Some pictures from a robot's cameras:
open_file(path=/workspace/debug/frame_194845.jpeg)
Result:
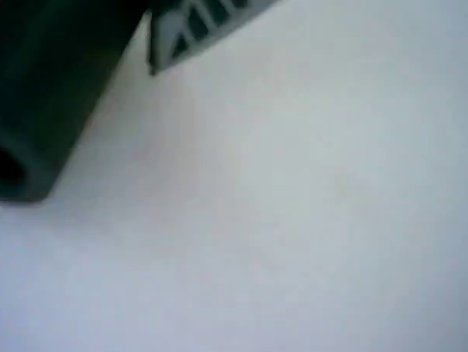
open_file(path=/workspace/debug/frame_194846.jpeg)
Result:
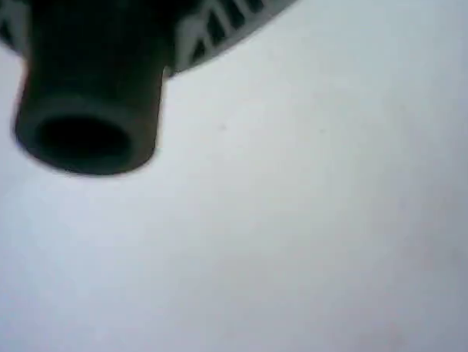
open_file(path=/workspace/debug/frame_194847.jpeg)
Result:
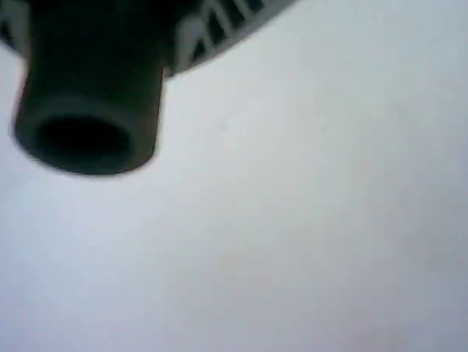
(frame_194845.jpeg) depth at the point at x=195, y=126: 13.3 centimeters
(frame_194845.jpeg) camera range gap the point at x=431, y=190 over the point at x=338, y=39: 2.5 centimeters
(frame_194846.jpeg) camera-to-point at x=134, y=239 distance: 24.8 centimeters
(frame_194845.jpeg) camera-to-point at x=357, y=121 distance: 12.7 centimeters
